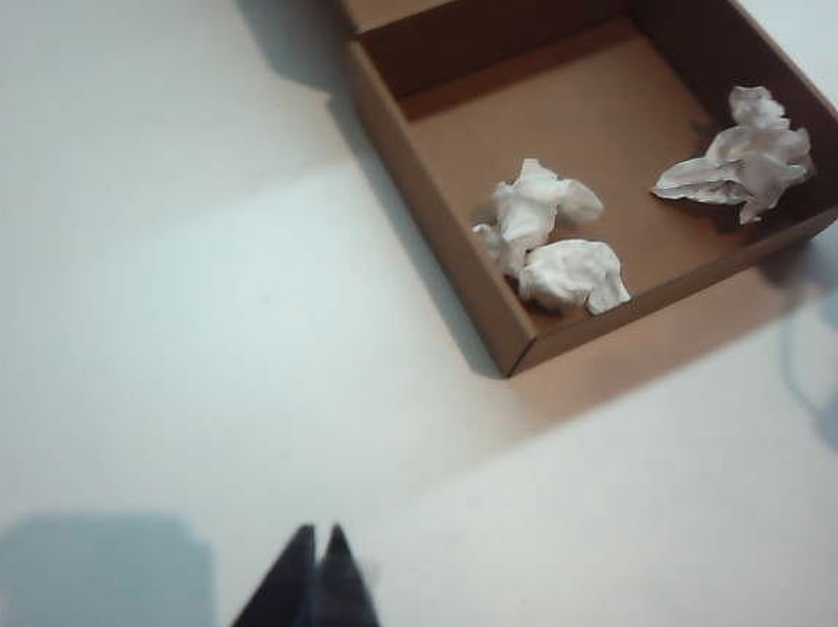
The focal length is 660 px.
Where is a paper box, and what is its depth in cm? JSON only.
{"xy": [584, 54], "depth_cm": 41.9}
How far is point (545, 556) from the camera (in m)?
0.304
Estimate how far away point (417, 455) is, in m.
0.321
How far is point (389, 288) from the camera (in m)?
0.354
